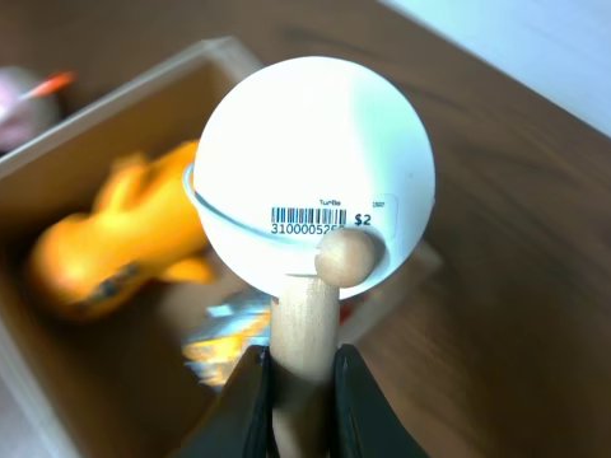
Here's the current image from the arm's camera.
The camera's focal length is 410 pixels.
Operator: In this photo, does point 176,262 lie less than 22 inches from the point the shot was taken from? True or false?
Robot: True.
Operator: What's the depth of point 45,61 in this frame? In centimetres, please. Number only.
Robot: 35.3
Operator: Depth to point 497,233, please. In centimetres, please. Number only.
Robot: 33.5
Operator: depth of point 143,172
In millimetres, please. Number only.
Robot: 246
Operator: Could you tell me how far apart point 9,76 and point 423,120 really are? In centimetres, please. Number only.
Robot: 32.9
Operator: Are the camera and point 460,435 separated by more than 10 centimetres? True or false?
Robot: True.
